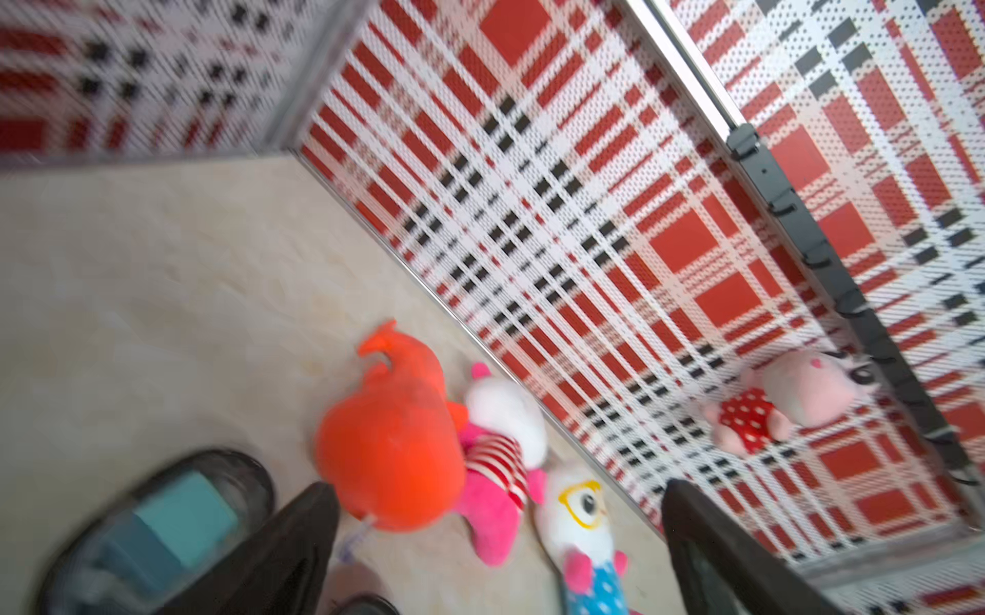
Your fingertips get to the teal adapter at x=181, y=516 if you move the hand 0.180 meters to the left, 0.102 meters down and 0.062 meters forward.
